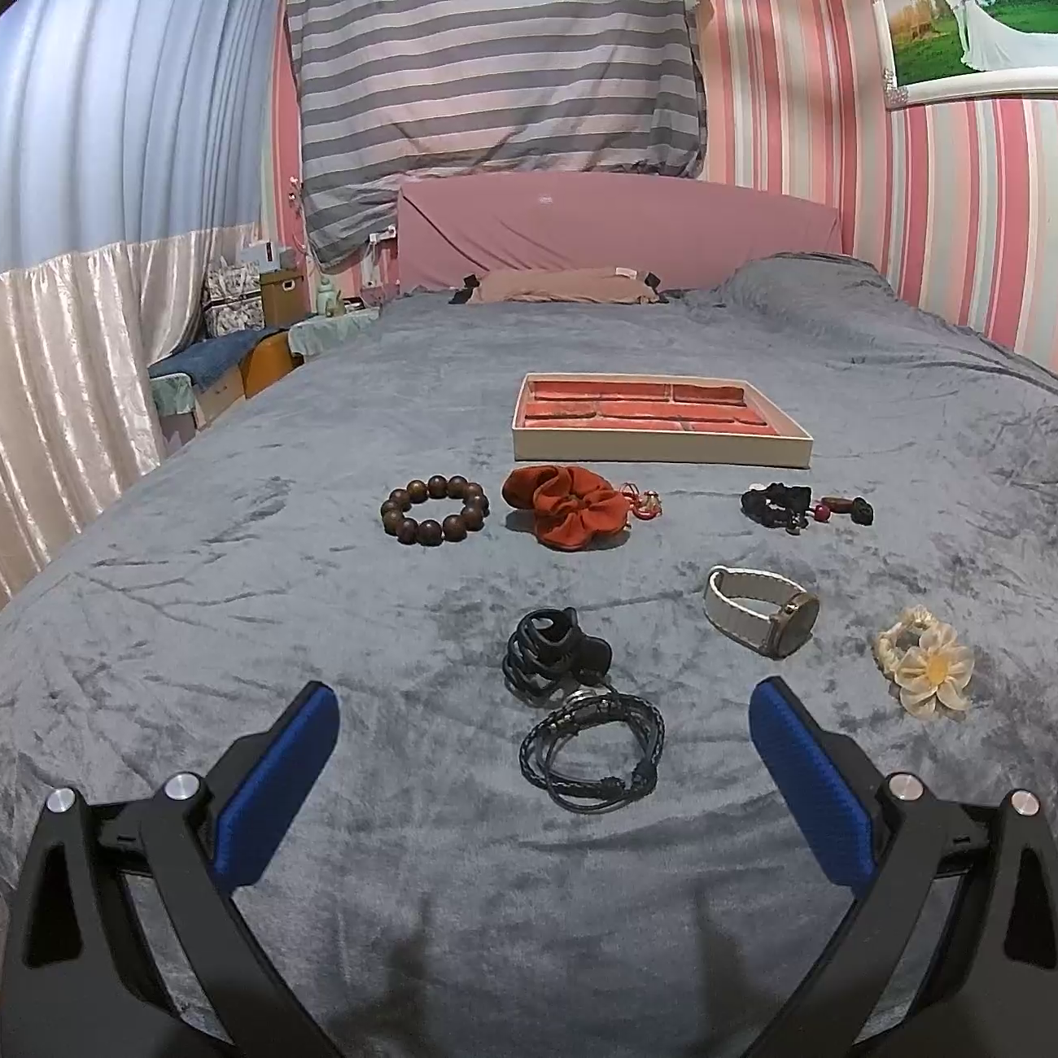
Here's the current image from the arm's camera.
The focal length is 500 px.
What would you say the width of the orange scrunchie is? [millimeters] Format: JSON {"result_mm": 63}
Say which is nearer to the lens: the grey bedspread at (433, 909) or the orange scrunchie. Format: JSON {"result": "grey bedspread"}
What's the depth to the white-strap watch? [millimeters] Format: JSON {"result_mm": 273}
If I'm looking through this camera, how far away is the pink headboard? [millimeters] Format: JSON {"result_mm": 1780}
How long is the orange scrunchie, measured along its longest visible side? [millimeters] Format: JSON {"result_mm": 92}
